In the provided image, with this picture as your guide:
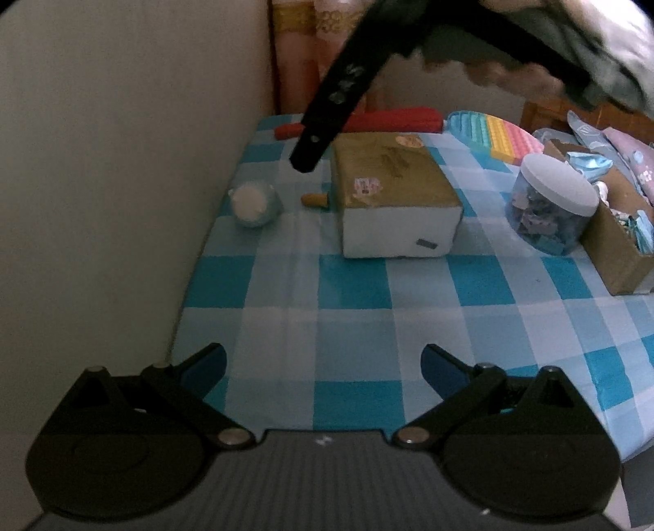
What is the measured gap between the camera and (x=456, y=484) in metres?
0.041

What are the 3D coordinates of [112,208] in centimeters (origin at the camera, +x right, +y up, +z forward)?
(-11.8, 3.6, 13.7)

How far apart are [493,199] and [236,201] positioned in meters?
0.282

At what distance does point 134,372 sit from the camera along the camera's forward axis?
15.5 centimetres

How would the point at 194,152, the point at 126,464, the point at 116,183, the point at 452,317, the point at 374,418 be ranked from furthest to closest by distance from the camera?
the point at 194,152 > the point at 452,317 > the point at 374,418 > the point at 116,183 > the point at 126,464

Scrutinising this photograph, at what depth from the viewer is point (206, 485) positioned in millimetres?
41

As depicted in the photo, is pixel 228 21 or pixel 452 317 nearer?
pixel 452 317

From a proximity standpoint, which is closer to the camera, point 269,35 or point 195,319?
point 195,319

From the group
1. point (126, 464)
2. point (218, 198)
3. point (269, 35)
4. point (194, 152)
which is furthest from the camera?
point (269, 35)

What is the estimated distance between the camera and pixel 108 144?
12.5 cm

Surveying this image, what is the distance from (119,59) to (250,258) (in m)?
0.190

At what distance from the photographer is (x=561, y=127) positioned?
2.688 ft

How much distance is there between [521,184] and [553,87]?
0.176m

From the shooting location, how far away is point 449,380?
0.105 metres

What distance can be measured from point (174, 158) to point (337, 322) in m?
0.176

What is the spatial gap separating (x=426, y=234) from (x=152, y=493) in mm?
233

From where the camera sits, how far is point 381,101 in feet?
2.055

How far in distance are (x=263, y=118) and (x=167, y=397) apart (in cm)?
52.0

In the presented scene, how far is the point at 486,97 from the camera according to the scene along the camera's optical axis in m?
0.962

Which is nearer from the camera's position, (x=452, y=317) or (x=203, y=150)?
(x=452, y=317)

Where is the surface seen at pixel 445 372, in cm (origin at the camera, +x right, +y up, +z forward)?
(4.8, -3.9, 10.9)

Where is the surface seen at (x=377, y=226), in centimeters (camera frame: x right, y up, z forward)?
(4.0, 3.4, 22.2)

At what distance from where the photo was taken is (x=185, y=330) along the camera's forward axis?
21.0cm
